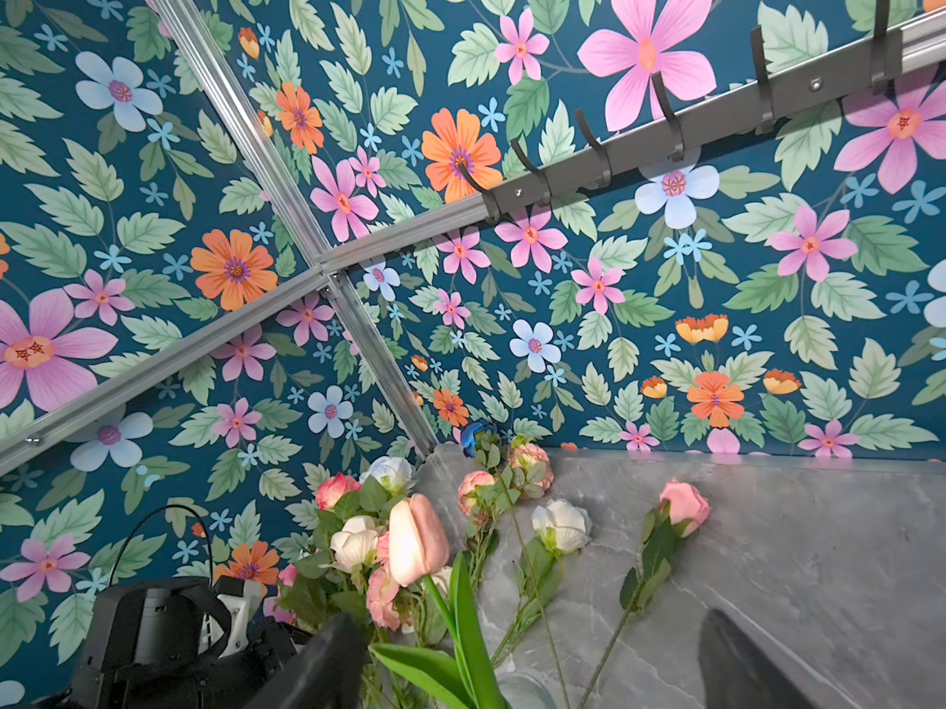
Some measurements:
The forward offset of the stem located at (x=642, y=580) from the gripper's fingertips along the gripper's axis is 28cm.
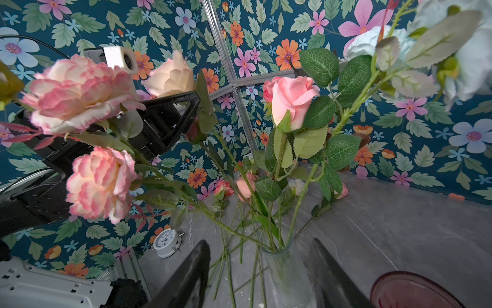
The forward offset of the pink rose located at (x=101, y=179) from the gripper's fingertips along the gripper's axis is 6cm.
